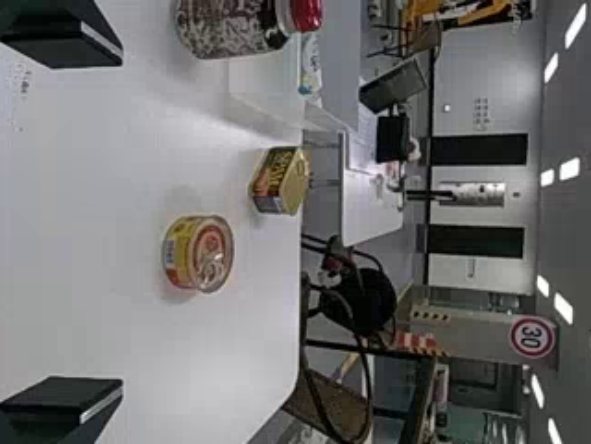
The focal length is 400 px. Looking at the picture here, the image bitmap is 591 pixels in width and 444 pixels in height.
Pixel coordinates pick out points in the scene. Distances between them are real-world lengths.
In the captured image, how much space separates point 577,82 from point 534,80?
1.727 meters

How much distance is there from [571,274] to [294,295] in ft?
21.856

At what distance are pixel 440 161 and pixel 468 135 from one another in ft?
2.487

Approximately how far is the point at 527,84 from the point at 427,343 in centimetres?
566.9

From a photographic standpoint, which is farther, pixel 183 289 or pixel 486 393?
pixel 486 393

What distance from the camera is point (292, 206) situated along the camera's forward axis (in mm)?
535

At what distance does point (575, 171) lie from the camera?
574.8 centimetres

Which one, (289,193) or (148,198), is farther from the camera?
(289,193)

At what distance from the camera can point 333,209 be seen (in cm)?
329.8

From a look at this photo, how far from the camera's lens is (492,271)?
8.546 metres

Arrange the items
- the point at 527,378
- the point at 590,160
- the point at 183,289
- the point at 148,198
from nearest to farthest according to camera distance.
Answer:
the point at 148,198
the point at 183,289
the point at 590,160
the point at 527,378

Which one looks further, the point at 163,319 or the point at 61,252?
the point at 163,319

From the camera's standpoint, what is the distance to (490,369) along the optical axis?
851.9 centimetres

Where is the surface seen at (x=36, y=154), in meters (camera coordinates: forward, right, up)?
(0.269, -0.167, 0.044)

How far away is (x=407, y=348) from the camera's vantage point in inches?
187.25

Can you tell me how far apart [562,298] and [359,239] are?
6.451 m

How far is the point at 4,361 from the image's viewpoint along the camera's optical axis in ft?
0.854

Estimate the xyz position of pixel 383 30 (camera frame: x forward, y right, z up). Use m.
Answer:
(4.759, 1.063, 2.314)

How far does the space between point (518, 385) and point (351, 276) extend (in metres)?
8.577

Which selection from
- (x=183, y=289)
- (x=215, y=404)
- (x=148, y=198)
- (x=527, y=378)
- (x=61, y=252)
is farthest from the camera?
(x=527, y=378)

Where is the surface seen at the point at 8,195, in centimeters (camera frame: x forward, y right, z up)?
(25.5, -17.4, 1.6)

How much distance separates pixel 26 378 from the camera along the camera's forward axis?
27.3 cm

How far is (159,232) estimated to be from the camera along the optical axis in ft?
1.240
